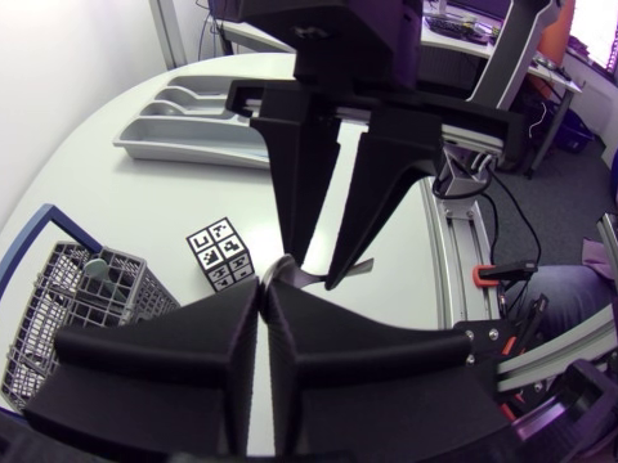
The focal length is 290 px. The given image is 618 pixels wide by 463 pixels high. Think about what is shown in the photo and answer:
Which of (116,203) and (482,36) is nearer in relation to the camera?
(116,203)

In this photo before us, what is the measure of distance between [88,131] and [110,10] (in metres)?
0.418

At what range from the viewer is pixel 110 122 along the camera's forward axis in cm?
63.0

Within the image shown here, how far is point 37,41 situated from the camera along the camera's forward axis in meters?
0.391

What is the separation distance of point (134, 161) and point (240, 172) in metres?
0.258

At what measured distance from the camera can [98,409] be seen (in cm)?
2.8

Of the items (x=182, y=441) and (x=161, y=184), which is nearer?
(x=182, y=441)

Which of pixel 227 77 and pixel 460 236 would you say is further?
pixel 227 77

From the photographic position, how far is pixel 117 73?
70.0 centimetres

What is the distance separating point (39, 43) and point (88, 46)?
170mm

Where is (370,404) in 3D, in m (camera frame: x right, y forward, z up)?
(0.010, 0.039, -0.027)

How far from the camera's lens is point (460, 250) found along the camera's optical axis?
16.97 inches

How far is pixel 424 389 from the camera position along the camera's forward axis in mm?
42

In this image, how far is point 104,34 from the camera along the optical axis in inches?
22.76

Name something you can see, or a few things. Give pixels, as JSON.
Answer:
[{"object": "black-and-white marker tag", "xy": [220, 252]}]

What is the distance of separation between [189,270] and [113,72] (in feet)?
2.491

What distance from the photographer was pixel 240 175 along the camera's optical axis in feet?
1.778

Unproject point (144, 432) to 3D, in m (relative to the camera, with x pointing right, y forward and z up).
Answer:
(-0.020, 0.027, -0.028)
